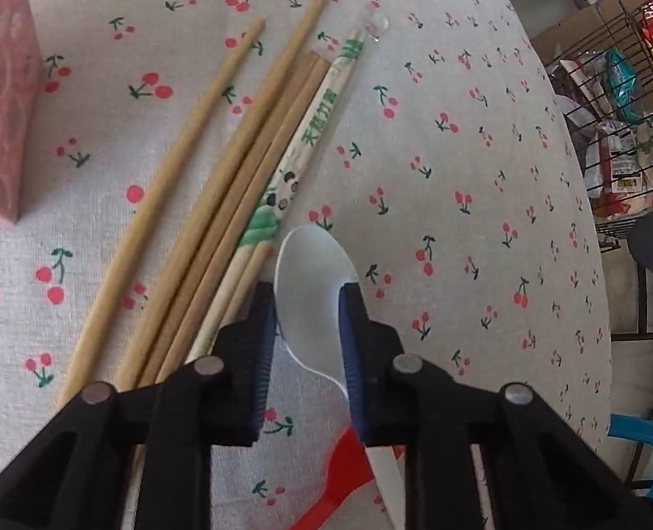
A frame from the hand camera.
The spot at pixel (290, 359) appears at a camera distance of 132 mm.
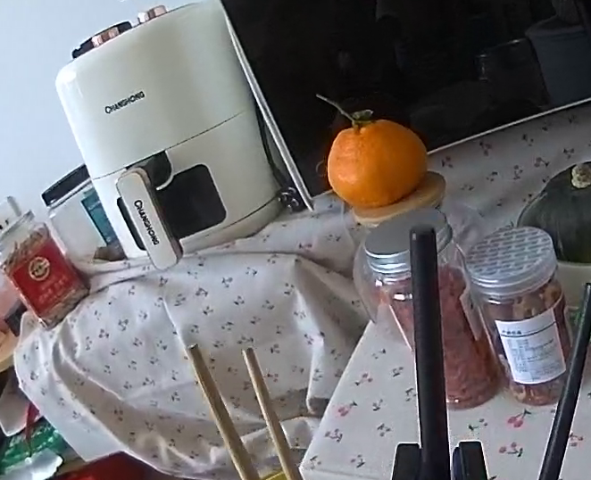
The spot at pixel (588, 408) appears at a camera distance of 328 mm.
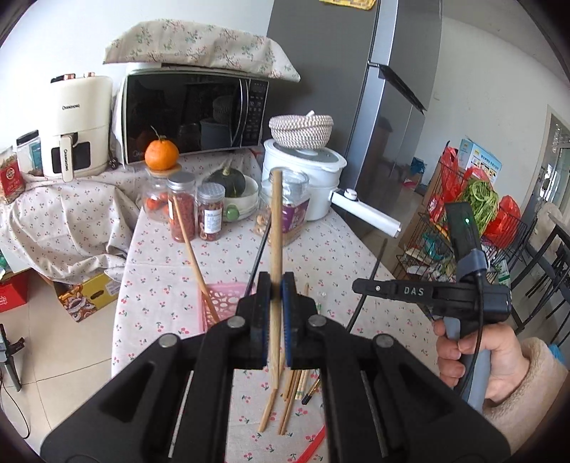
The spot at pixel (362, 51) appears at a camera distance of 507 mm.
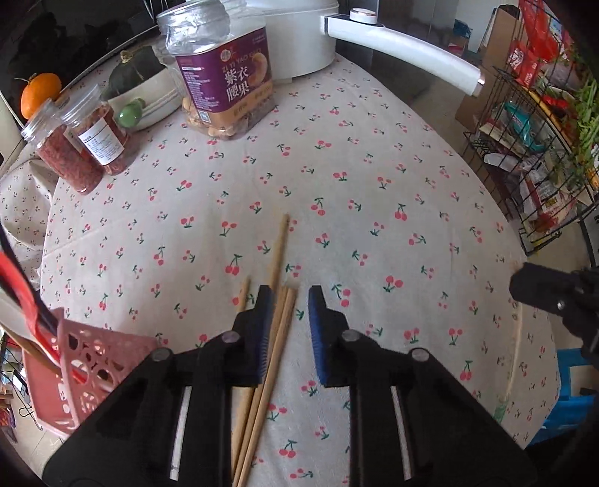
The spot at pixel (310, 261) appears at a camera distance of 176 mm.
